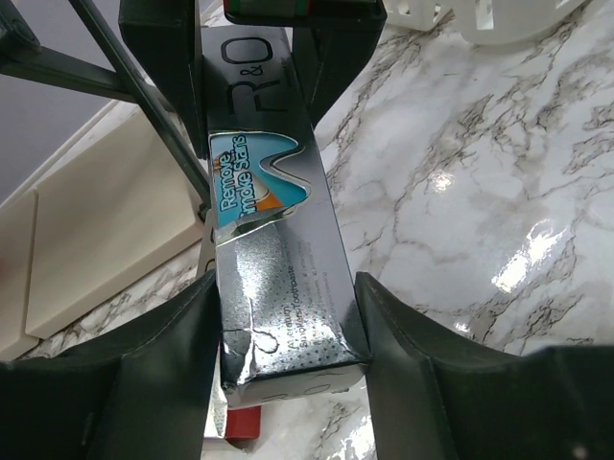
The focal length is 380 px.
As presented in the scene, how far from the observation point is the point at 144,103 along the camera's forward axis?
14.00 inches

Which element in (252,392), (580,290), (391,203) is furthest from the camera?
(391,203)

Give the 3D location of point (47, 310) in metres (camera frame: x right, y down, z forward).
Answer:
(-0.280, 0.082, 0.397)

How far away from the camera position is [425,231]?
0.974ft

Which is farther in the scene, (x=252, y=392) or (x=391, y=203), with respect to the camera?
(x=391, y=203)

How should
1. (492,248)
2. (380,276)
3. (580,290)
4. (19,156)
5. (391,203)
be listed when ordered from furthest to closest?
(19,156) > (391,203) > (380,276) > (492,248) > (580,290)

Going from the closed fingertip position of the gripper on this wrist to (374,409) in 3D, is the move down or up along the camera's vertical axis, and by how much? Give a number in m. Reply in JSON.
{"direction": "down", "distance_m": 0.036}

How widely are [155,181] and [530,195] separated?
369mm

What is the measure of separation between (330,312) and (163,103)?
0.399 metres

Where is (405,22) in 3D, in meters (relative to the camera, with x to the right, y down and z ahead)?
(0.100, -0.222, 0.390)

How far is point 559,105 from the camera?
298mm

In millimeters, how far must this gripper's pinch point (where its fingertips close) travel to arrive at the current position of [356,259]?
167

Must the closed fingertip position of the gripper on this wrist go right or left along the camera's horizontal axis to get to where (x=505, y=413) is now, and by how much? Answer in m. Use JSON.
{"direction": "right", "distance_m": 0.029}

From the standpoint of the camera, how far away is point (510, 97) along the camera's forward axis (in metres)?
0.320

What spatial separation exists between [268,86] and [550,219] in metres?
0.217

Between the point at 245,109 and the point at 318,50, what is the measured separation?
4.0 centimetres

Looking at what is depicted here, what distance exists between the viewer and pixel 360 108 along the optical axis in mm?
384

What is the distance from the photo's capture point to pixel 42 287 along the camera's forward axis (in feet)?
1.377

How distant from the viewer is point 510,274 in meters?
0.258

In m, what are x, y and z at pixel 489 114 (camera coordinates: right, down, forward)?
(0.155, -0.103, 0.321)

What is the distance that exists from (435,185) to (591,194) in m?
0.107

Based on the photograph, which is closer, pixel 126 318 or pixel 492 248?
pixel 492 248

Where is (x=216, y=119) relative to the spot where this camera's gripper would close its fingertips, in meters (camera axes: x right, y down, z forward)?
(-0.034, -0.069, 0.013)

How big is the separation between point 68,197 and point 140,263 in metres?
0.193

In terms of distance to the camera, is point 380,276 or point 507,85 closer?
point 380,276

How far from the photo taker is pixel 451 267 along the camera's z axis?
0.276m

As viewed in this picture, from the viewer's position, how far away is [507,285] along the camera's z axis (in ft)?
0.839
